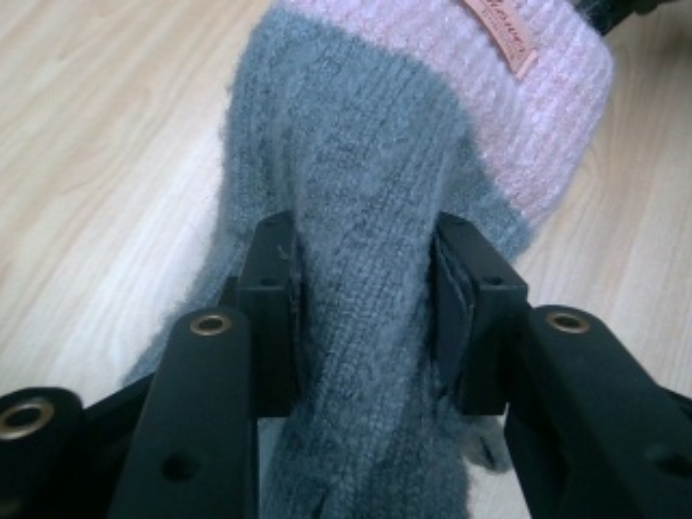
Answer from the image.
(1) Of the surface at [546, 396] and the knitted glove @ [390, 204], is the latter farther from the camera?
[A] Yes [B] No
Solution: A
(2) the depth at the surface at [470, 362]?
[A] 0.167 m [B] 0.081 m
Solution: B
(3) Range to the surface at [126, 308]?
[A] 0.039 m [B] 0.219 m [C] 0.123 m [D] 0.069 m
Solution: B
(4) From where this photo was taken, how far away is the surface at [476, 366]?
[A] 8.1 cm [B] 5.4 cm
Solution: A
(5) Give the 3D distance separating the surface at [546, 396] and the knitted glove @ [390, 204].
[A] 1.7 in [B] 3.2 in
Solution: A
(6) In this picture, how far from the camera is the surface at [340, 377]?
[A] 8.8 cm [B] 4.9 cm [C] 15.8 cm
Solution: A
